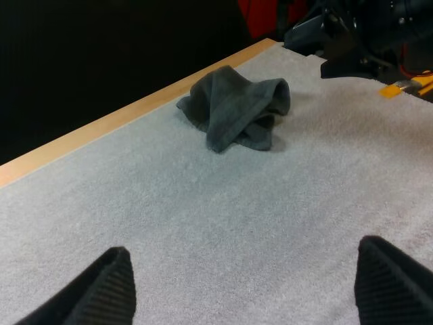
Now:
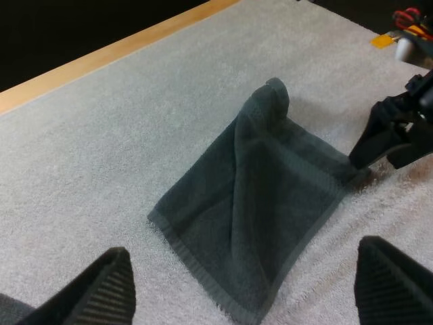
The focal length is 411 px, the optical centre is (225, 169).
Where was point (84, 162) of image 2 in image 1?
[105, 219]
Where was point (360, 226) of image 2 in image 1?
hidden
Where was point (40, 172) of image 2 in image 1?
[63, 230]
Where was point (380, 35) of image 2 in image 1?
[388, 85]
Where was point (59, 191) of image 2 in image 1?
[81, 249]
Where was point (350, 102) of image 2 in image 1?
[362, 152]
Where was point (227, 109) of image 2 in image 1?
[242, 162]
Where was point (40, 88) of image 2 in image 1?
[64, 148]
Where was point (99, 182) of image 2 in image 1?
[120, 238]
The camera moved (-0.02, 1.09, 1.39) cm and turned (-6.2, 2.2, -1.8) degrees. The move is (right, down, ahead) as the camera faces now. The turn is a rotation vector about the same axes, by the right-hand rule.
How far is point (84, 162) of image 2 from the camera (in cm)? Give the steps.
In image 1: (105, 219)
Lens distortion: small
Corrected for the turn = (105, 219) rotated by (6.2, -2.2, 1.8) degrees = (88, 171)
Disparity in y = 171 − 162 = 9 px, too small to triangulate
Estimated depth ≈ 54.5 cm
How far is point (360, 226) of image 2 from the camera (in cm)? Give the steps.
In image 1: hidden, so can't triangulate
Estimated depth ≈ 46.4 cm
